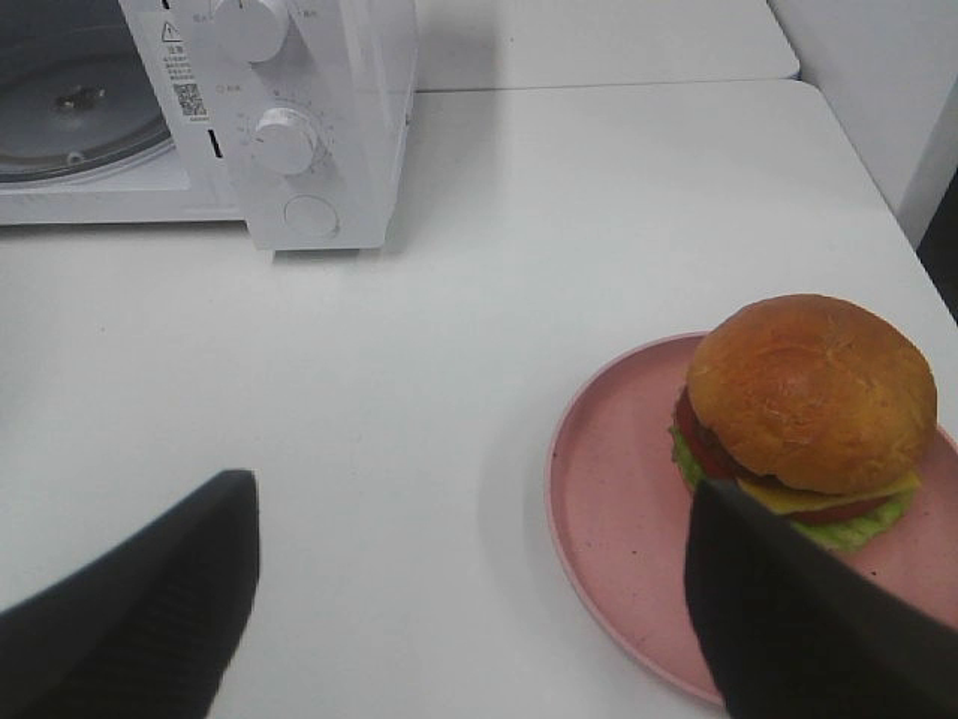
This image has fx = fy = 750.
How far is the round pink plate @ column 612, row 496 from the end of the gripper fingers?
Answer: 28.0 cm
